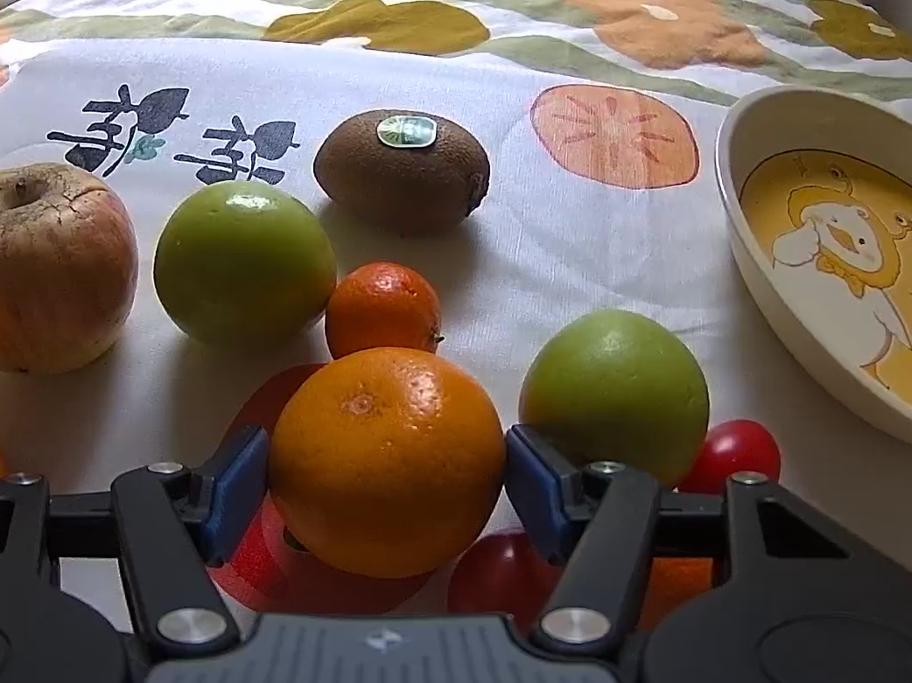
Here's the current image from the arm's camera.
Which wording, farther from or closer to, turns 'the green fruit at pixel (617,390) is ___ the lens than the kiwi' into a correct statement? Closer to
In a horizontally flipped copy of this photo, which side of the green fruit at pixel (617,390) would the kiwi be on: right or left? Right
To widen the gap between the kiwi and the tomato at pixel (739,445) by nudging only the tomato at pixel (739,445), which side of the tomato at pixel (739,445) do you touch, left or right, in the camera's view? Left
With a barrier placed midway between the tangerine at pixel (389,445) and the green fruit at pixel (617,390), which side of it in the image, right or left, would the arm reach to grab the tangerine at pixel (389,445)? Left
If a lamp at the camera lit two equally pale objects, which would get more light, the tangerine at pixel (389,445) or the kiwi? The tangerine
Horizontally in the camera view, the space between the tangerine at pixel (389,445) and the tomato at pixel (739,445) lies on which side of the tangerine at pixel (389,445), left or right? Right
